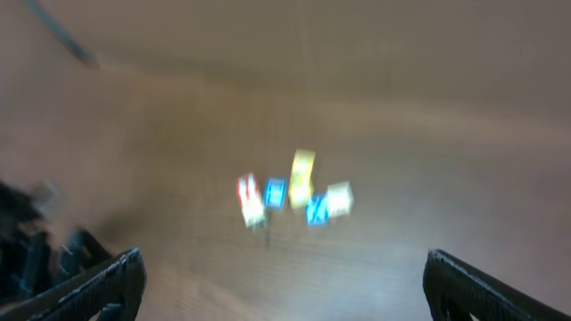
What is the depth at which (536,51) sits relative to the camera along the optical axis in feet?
1.151

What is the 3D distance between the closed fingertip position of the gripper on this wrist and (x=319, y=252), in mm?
326

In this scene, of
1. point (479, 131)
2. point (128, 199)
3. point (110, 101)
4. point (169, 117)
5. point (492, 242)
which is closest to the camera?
point (492, 242)

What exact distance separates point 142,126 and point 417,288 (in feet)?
1.916

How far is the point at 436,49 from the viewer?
39.4cm

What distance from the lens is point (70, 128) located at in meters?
0.666

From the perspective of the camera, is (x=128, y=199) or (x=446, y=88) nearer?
(x=446, y=88)

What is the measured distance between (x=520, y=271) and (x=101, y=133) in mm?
768

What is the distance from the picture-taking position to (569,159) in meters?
0.394

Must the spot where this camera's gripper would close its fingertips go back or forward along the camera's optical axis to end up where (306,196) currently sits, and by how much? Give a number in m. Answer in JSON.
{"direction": "forward", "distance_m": 0.323}

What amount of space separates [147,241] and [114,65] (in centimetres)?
51.5

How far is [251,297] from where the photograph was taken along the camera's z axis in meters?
0.392

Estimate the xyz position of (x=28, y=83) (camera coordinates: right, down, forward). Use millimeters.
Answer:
(-721, -216, 815)

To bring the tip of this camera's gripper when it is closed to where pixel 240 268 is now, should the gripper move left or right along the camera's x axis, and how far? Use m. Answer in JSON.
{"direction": "left", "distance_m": 0.061}

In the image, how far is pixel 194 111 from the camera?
0.604 metres

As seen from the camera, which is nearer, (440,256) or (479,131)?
(440,256)

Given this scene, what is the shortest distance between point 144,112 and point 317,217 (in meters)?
0.463

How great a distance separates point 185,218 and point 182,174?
89 mm

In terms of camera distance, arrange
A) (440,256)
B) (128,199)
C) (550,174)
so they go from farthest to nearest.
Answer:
(128,199) > (550,174) > (440,256)

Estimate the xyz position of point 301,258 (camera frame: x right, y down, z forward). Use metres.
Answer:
(0.025, 0.138, 0.404)

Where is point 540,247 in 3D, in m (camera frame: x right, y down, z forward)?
(0.313, 0.107, 0.349)

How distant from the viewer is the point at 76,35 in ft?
2.310

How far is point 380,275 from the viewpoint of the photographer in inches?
14.63

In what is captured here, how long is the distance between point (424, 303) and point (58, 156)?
0.738m

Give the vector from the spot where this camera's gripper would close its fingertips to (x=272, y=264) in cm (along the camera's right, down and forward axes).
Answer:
(-1.4, 11.4, 31.3)

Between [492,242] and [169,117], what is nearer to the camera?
[492,242]

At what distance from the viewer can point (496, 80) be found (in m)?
0.402
